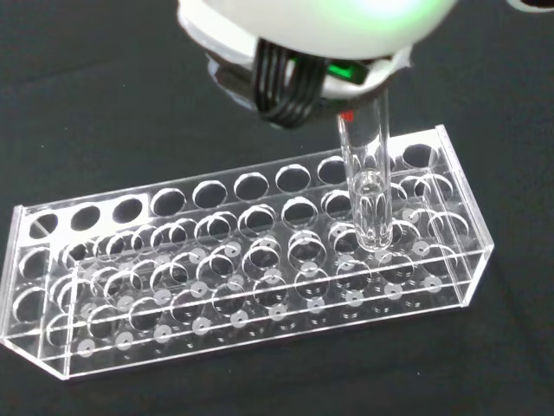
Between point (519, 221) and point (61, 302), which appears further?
point (519, 221)

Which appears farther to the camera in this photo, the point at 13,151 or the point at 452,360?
the point at 13,151

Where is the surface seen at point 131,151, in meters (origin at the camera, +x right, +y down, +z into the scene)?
(-0.116, -0.045, 0.416)

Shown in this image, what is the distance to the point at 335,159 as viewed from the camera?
0.994 feet

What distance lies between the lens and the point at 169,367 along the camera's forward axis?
1.046 feet

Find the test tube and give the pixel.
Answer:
[367,186]

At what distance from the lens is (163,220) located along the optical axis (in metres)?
0.293

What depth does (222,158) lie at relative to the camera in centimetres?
40.1

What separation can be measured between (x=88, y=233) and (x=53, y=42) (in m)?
0.285

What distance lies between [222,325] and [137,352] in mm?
55

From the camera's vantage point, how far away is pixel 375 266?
0.286 m

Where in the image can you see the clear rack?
(252, 259)

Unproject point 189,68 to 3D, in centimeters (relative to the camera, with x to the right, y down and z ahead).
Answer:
(-7.8, -12.2, 46.0)

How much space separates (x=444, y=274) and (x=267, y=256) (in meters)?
0.106

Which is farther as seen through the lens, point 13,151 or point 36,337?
point 13,151

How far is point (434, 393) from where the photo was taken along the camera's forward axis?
29.3cm

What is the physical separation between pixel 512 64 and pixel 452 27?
0.062 meters

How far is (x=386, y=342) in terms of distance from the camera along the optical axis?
31.1 centimetres

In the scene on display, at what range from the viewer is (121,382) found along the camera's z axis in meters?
0.317
